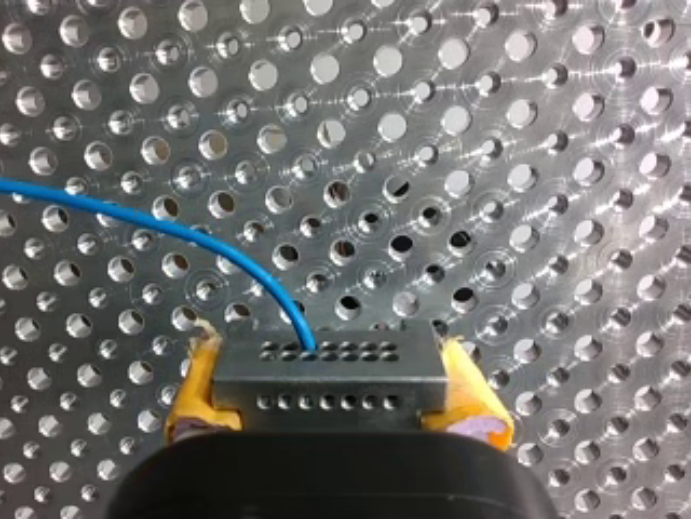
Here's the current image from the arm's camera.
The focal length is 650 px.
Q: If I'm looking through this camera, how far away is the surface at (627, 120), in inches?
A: 8.2 inches.
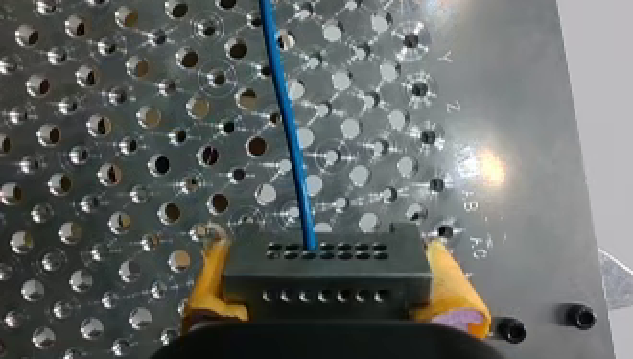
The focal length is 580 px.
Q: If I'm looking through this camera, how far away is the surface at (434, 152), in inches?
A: 9.4 inches.
